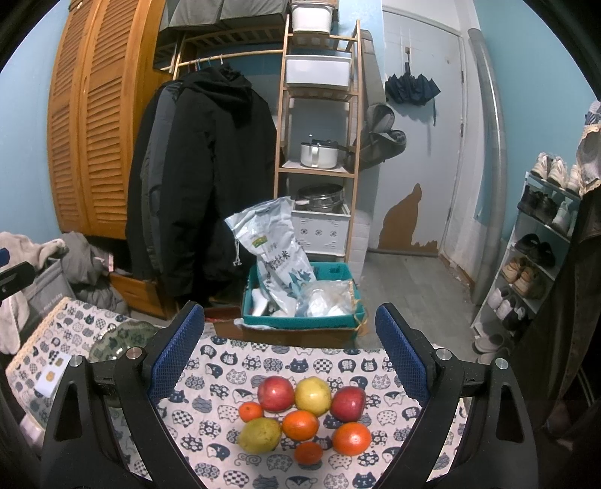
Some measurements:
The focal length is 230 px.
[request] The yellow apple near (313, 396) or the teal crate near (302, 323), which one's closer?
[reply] the yellow apple
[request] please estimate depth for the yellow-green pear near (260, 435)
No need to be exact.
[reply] 264 mm
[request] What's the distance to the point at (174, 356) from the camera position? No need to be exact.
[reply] 77 mm
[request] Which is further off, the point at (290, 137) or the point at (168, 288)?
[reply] the point at (290, 137)
